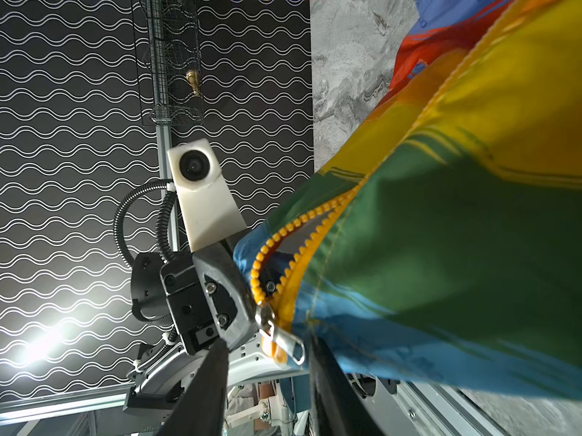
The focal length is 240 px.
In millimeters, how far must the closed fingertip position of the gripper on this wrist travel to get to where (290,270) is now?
30

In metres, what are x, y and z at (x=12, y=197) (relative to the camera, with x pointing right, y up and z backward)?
(-0.671, 0.045, -0.522)

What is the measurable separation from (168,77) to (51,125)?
30.1 centimetres

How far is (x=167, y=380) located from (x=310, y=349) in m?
0.37

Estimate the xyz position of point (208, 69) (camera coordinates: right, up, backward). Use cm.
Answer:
(-22.0, 37.0, -62.1)

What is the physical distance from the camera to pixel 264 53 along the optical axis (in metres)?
0.65

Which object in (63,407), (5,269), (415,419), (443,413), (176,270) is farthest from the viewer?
(63,407)

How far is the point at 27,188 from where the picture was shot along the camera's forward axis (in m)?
0.53

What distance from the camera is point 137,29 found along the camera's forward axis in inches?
22.30

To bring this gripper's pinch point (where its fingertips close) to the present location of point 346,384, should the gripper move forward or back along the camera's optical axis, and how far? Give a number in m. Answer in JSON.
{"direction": "back", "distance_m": 0.022}

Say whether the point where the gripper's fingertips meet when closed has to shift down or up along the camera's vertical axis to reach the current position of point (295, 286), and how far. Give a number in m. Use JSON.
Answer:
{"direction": "up", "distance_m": 0.023}

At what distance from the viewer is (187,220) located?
0.562 ft

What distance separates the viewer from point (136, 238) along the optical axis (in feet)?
1.99

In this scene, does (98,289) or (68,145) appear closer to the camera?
(68,145)

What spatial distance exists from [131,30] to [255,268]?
75.2 cm

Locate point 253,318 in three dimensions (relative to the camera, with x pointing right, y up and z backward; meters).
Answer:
(-0.019, -0.045, -0.117)

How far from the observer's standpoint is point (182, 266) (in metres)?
0.17

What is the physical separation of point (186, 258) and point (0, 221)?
71.3cm

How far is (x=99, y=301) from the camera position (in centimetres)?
59.7

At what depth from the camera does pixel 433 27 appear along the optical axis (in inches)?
9.06

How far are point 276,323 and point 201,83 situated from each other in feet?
2.23

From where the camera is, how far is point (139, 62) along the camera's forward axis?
57.3cm

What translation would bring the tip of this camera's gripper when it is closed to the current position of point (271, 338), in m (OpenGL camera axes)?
(0.002, 0.003, -0.005)

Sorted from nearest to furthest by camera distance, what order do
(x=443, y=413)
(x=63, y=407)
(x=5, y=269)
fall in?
(x=443, y=413), (x=5, y=269), (x=63, y=407)

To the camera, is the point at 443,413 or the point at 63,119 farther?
the point at 63,119

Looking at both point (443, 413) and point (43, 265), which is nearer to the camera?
point (443, 413)

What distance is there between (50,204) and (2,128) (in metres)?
0.19
